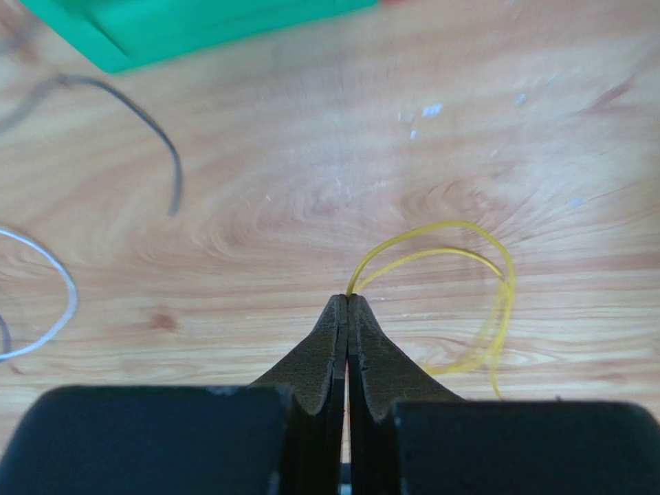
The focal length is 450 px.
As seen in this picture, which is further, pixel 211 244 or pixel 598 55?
pixel 211 244

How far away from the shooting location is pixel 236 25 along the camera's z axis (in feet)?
0.572

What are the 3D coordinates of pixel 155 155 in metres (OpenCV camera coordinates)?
(-0.091, -0.048, 0.238)

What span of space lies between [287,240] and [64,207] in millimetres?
132

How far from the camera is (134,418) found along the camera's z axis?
0.032 metres

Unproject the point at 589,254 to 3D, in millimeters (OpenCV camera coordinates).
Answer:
(127, 3, 211)

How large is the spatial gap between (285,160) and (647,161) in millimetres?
167

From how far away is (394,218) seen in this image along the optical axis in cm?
22.4

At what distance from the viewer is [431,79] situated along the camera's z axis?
198mm

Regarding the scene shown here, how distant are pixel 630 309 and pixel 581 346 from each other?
30 millimetres

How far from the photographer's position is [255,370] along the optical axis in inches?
10.92

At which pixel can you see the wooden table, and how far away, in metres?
(576, 134), 0.193 metres

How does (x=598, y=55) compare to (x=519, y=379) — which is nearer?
(x=598, y=55)

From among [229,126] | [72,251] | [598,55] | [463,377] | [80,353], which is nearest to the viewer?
[598,55]

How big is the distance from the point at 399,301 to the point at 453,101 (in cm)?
10.5

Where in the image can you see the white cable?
[72,295]

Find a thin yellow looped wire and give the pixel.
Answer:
(443, 228)

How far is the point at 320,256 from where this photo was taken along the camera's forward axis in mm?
240

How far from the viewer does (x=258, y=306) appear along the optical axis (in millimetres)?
260

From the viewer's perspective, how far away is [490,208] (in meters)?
0.213
